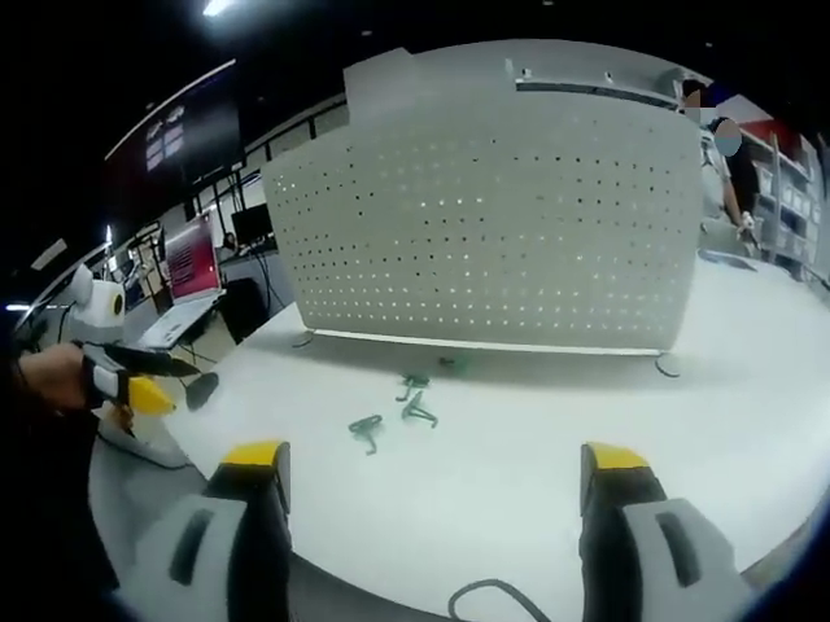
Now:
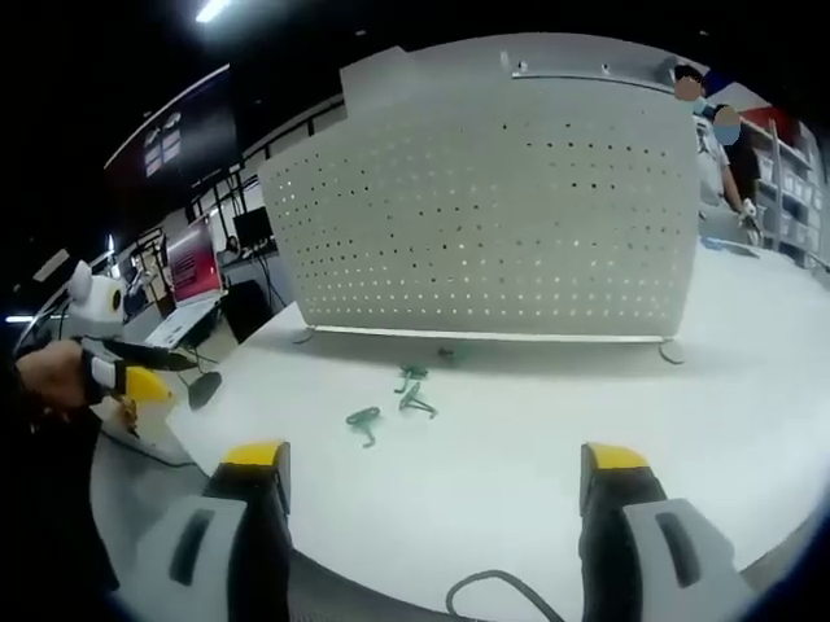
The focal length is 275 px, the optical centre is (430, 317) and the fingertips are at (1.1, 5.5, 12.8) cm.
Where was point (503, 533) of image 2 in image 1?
[503, 540]
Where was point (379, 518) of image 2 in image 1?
[382, 525]
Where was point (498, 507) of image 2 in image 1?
[498, 515]
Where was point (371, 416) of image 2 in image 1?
[373, 424]
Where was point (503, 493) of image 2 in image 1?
[504, 501]
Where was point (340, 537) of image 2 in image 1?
[342, 542]
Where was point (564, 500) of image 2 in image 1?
[564, 505]
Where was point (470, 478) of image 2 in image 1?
[471, 487]
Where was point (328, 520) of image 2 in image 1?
[330, 525]
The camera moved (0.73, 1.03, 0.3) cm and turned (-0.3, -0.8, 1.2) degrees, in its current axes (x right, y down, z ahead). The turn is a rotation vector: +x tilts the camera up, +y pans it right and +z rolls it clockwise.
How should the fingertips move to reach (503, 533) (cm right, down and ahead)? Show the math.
Same point in image 1: (503, 540)
Lens distortion: too large to triangulate
Depth: about 17.4 cm
Right of the camera: about 6.2 cm
Down from the camera: about 18.3 cm
Offset = (right, down, depth) - fingertips = (6.2, 18.3, 17.4) - (1.1, 5.5, 12.8) = (5.1, 12.8, 4.6) cm
If I closed now, would that point be between the fingertips? no
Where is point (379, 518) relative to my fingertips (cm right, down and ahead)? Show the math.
Same point in image 1: (382, 525)
Lens distortion: significant, but it mostly cancels in the depth
Without the rotation = (382, 525) rotated by (0.3, 0.8, -1.2) degrees = (390, 523)
Parallax in x = 390 - 379 = 11 px
Pixels from centre = 390 - 430 = -40 px
Depth = (focal length * move right - pixels from centre * move ahead) / parallax = (275 * 0.73 - (-40) * 0.3) / 11 = (200.75 - (-12)) / 11 = 212.75 / 11 = 19.3 cm
Right of the camera: about -4.6 cm
Down from the camera: about 17.9 cm
Offset = (right, down, depth) - fingertips = (-4.6, 17.9, 19.3) - (1.1, 5.5, 12.8) = (-5.7, 12.4, 6.5) cm
If I closed now, would that point be between the fingertips? no
